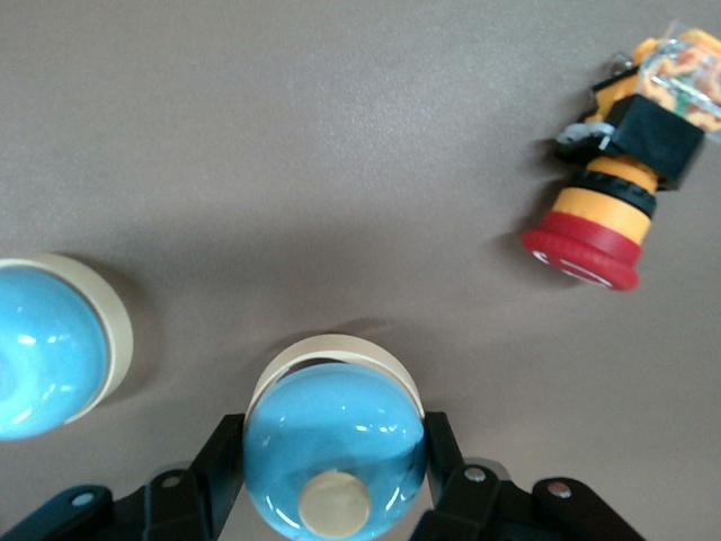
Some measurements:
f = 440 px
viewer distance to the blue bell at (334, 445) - 11.7cm
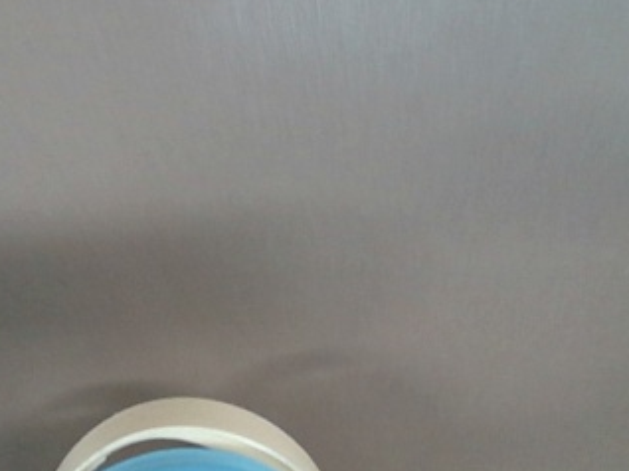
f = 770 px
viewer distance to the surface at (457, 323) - 19.7cm
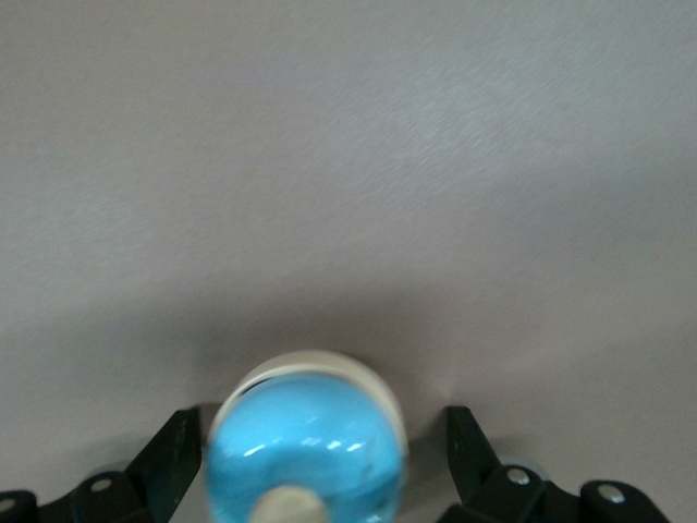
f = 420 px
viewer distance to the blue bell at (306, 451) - 10.8cm
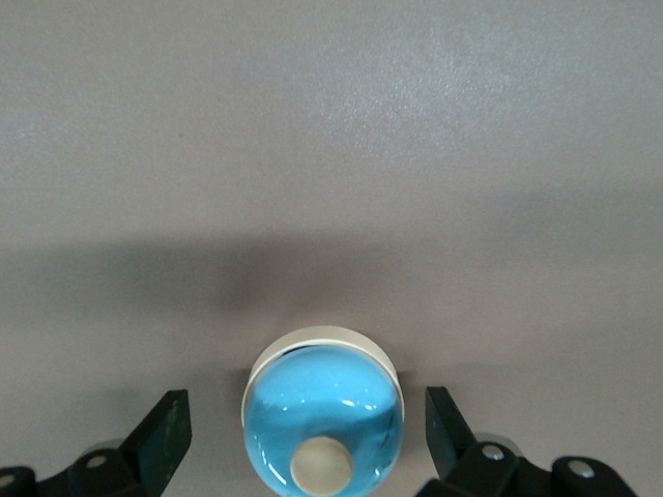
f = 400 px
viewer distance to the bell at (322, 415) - 12.9cm
